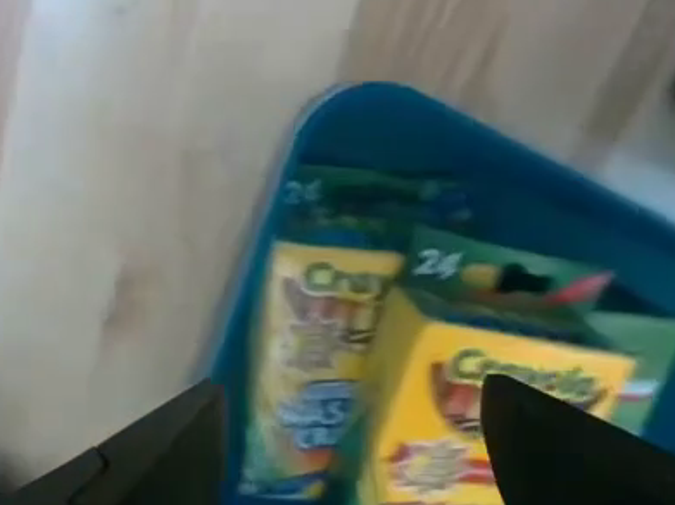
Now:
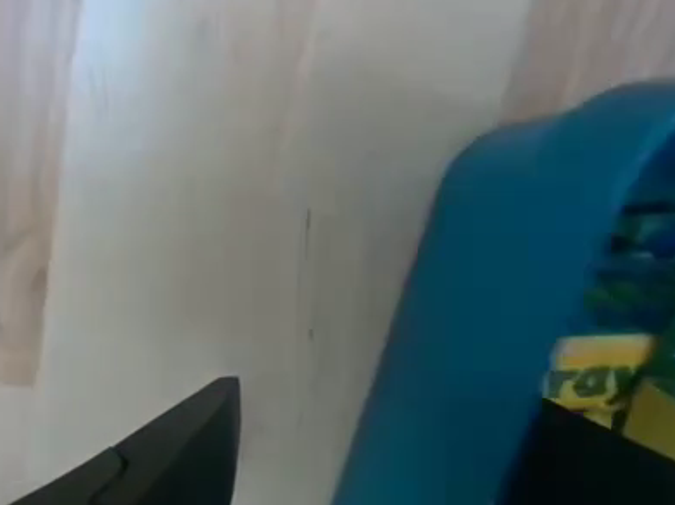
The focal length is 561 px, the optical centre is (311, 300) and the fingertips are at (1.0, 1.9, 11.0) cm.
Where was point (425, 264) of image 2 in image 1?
[264, 188]
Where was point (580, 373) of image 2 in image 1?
[353, 275]
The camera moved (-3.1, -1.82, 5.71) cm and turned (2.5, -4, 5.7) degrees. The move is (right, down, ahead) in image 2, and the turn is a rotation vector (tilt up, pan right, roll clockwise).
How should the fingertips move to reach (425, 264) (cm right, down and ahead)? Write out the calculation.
Match in image 1: (264, 188)
Lens distortion: small
With the camera's turn undone = (264, 188) rotated by (-2.5, 4, -5.7) degrees = (294, 217)
Disparity in x = 294 − 425 = -131 px
Pixels from centre = 294 − 311 = -17 px
Depth = (focal length × move right − pixels from centre × move ahead) ÷ disparity = (561 × (-3.1) − (-17) × 5.71) ÷ (-131) = (-1739.1 − (-97.07)) ÷ (-131) = -1642.03 ÷ (-131) = 12.5 cm
Right of the camera = (x − centre x) × depth ÷ focal length = (425 − 311) × 12.5 ÷ 561 = 2.5 cm
Down from the camera = (y − centre y) × depth ÷ focal length = (264 − 300) × 12.5 ÷ 561 = -0.8 cm
From the fingertips = (right, down, depth) − fingertips = (2.5, -0.8, 12.5) − (1.0, 1.9, 11.0) = (1.5, -2.7, 1.5) cm
Between the fingers? no
